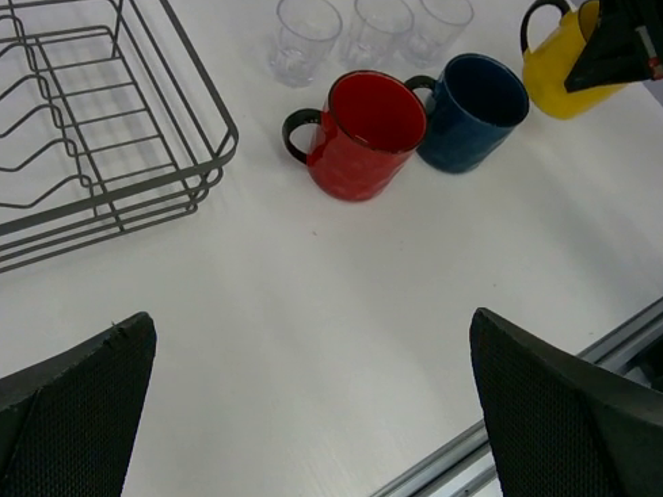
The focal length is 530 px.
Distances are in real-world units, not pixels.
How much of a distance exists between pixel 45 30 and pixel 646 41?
516 mm

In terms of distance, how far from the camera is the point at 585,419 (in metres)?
0.084

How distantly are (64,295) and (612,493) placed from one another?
387mm

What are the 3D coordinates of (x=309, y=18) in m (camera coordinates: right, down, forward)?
(-0.021, -0.226, 0.520)

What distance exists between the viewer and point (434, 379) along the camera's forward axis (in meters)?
0.442

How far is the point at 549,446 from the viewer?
97 mm

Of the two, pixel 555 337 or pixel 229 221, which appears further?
pixel 555 337

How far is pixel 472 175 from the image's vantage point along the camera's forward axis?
56.0cm

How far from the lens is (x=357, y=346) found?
17.13 inches

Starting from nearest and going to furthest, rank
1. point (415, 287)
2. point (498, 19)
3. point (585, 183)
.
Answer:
point (415, 287), point (585, 183), point (498, 19)

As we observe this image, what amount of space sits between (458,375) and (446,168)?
0.694 ft

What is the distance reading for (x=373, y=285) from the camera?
465 millimetres

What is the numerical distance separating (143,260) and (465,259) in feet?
0.957

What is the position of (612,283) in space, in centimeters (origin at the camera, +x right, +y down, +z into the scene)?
(28.8, 3.6, 55.1)

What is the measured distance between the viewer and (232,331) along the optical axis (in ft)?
1.340

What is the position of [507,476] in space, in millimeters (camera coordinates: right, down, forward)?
(40, 51, 119)

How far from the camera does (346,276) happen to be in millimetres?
461

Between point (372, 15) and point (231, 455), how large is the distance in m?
0.450

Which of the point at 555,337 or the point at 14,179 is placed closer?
the point at 14,179

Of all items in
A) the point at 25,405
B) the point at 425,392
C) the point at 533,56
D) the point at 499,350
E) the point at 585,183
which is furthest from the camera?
the point at 585,183

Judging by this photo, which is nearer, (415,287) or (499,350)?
(499,350)

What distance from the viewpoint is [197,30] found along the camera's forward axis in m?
0.538

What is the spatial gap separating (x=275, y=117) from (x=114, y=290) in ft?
0.753
